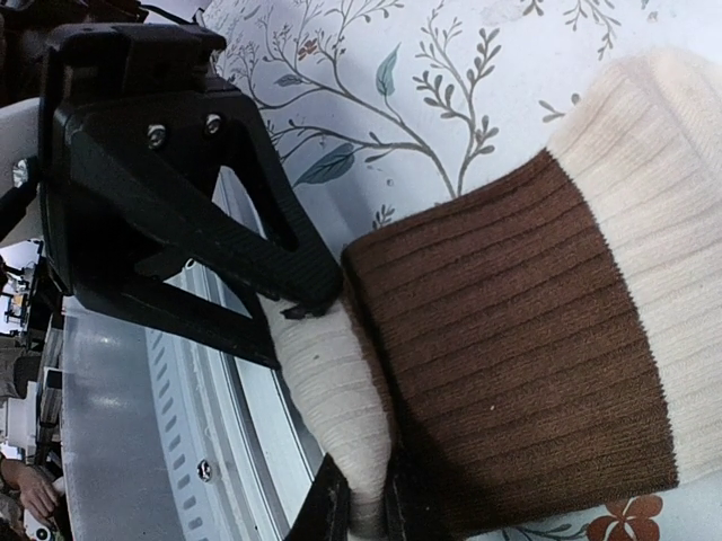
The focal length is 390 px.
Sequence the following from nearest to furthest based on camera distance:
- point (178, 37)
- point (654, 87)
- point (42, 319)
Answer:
point (654, 87) → point (178, 37) → point (42, 319)

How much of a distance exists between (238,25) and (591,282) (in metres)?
0.352

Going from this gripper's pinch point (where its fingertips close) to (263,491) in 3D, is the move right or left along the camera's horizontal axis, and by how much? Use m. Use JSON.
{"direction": "left", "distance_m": 0.039}

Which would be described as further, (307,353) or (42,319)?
(42,319)

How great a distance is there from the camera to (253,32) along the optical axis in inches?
10.14

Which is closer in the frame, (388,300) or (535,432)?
(535,432)

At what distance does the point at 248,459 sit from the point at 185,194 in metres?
0.107

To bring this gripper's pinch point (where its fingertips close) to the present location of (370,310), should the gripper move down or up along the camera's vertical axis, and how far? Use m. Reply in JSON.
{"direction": "up", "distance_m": 0.041}

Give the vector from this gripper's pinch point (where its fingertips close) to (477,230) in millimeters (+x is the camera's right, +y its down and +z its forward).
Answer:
(28, -62, 0)

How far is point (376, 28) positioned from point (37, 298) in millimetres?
4147

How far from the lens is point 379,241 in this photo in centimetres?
10.8

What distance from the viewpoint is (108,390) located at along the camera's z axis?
26.0 centimetres

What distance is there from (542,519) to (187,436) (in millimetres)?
161

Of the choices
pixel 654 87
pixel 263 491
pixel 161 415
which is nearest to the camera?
pixel 654 87

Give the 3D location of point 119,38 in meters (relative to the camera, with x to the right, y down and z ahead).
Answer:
(-0.066, -0.062, 0.077)

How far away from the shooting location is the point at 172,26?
0.320 feet

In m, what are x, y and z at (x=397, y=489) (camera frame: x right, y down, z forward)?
(0.007, 0.046, 0.071)

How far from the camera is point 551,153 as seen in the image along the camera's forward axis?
0.087m

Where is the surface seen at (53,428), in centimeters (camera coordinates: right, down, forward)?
(-56.7, 29.6, 50.3)

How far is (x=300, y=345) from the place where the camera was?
3.69 inches

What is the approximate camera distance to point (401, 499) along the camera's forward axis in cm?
6.7

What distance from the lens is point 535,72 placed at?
99mm

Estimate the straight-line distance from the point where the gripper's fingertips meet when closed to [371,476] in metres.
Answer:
0.019

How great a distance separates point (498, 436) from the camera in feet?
0.253

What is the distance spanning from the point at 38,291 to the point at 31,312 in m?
0.229

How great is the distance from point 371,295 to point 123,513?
0.888 ft

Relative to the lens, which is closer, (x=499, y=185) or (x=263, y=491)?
(x=499, y=185)
